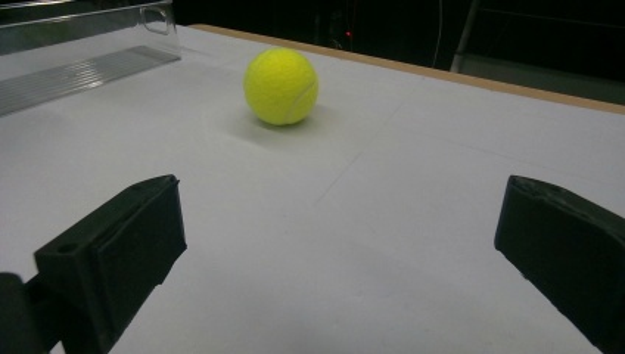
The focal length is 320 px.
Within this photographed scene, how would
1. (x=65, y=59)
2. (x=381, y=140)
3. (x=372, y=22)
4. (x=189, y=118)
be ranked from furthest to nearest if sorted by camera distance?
1. (x=372, y=22)
2. (x=65, y=59)
3. (x=189, y=118)
4. (x=381, y=140)

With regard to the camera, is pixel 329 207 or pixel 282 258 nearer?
pixel 282 258

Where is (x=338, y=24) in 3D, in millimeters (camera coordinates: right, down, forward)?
(151, -871, 1827)

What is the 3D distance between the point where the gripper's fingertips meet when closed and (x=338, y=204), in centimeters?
10.3

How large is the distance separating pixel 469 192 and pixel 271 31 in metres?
1.489

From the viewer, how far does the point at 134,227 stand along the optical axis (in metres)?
0.065

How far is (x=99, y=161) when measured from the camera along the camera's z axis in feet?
0.800

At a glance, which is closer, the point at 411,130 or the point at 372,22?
the point at 411,130

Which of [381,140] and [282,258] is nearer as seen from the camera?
[282,258]

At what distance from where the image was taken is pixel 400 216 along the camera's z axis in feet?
0.678

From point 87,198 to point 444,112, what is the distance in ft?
1.046

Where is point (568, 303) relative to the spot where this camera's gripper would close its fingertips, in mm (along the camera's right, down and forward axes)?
(50, 22, -39)

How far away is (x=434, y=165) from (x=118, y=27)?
0.364 meters

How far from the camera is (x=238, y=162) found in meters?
0.248

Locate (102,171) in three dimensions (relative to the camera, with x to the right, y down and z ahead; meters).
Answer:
(-0.154, -0.004, 0.234)

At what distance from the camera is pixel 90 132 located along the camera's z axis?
27.9 centimetres

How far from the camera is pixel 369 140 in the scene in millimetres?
279

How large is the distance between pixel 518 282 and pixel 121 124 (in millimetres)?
325

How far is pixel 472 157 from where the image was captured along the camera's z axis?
26.5 centimetres

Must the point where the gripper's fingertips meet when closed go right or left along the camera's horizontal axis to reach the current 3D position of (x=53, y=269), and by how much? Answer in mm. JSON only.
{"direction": "left", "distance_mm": 52}

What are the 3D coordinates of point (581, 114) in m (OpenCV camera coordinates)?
(0.286, -0.066, 0.337)

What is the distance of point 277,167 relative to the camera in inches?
9.64

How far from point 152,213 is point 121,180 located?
185mm

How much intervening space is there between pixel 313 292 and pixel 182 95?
0.273 meters

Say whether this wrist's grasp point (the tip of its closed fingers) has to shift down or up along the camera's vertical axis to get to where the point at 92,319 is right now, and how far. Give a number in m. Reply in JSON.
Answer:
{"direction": "down", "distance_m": 0.019}

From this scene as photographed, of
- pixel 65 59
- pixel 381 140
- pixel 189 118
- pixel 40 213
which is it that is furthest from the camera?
pixel 65 59

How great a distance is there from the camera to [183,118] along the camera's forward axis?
302mm
